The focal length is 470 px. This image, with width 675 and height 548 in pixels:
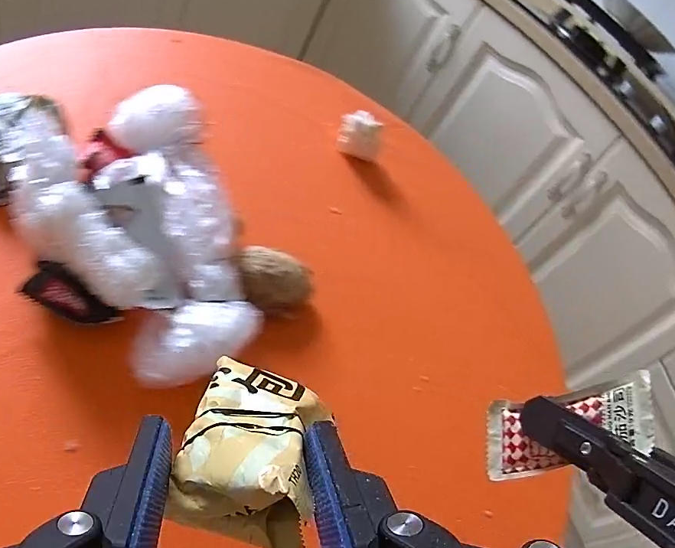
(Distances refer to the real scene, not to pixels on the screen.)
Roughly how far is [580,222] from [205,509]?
3.415 feet

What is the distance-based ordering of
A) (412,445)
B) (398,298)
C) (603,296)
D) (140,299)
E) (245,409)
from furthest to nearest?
1. (603,296)
2. (398,298)
3. (412,445)
4. (140,299)
5. (245,409)

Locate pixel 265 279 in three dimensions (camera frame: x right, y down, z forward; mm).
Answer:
(-37, 3, 242)

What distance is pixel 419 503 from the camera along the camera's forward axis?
0.788 ft

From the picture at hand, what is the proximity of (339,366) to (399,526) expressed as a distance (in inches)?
7.44

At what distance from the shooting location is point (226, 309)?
0.207 metres

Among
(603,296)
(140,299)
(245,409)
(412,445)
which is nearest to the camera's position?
(245,409)

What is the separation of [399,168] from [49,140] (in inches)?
11.30

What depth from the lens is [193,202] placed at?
21.2cm

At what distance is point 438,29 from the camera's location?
1.038 m

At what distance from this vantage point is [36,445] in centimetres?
16.8

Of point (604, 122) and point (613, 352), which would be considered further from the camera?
point (613, 352)

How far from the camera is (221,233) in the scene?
21.6 centimetres

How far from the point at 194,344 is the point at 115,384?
0.047 meters

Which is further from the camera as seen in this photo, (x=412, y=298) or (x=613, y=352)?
(x=613, y=352)

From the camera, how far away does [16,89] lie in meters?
0.273

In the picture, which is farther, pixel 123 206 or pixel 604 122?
pixel 604 122

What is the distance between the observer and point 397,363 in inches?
11.27

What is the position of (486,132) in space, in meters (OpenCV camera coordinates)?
(0.364, -0.335, 1.057)

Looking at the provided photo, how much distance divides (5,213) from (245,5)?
1102 mm

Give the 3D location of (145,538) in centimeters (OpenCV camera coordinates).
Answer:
(-3.4, 4.9, 7.3)

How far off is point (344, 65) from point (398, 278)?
3.753ft

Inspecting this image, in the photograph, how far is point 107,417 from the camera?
7.51 inches
